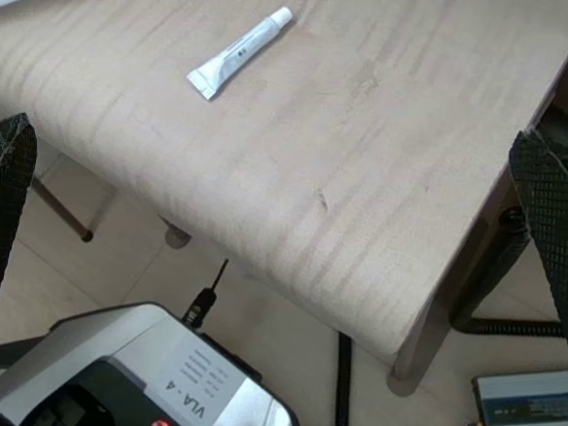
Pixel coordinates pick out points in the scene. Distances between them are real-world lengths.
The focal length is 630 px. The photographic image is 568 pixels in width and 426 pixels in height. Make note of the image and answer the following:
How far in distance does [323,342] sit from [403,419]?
16.6 centimetres

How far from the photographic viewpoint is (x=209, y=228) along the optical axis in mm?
368

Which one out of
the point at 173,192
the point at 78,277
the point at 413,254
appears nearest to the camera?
the point at 413,254

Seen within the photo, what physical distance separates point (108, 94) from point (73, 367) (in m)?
0.58

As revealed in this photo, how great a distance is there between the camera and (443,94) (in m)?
0.35

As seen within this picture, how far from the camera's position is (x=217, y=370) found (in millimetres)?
823

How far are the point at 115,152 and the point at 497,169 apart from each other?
219 millimetres

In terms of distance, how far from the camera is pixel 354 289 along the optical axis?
32.9 centimetres

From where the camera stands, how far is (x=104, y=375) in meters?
0.84

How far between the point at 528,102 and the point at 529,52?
32 mm

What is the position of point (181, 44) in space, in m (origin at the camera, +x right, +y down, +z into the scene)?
(-0.065, -0.107, 0.387)

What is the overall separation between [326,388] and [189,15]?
0.78 m

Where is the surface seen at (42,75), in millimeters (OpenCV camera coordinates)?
(-161, -91, 398)

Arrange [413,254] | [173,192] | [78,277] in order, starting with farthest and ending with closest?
[78,277]
[173,192]
[413,254]

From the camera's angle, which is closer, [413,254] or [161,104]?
[413,254]

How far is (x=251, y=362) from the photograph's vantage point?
3.523 feet

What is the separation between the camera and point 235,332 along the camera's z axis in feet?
3.59

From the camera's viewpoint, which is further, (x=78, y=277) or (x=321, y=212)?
(x=78, y=277)

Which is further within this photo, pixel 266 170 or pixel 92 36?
pixel 92 36

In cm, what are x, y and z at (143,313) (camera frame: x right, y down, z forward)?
(-19.6, 13.8, 86.7)

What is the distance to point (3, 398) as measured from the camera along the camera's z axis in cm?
84.5

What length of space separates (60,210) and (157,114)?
79.4 cm

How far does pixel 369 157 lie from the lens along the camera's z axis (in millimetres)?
345
